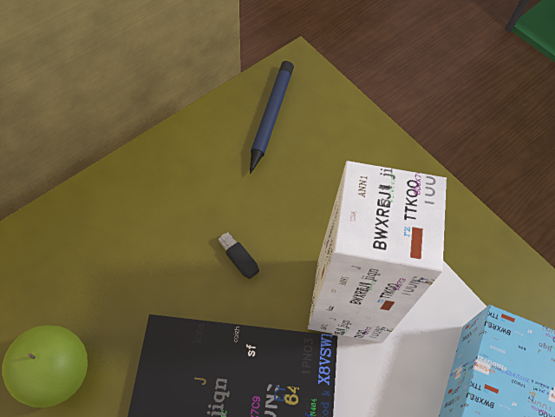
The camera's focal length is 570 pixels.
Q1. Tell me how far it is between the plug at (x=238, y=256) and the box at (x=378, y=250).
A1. Somewhere around 8.1 inches.

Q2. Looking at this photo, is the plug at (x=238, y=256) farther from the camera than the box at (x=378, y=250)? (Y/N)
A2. Y.

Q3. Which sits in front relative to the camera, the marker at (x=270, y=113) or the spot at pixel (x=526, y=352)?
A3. That would be the spot at pixel (x=526, y=352).

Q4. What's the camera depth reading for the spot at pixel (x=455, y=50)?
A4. About 59.1 inches from the camera.

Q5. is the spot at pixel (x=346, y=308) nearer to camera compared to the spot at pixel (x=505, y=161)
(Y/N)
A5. Y.

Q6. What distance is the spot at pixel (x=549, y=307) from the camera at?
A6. Approximately 21.4 inches.

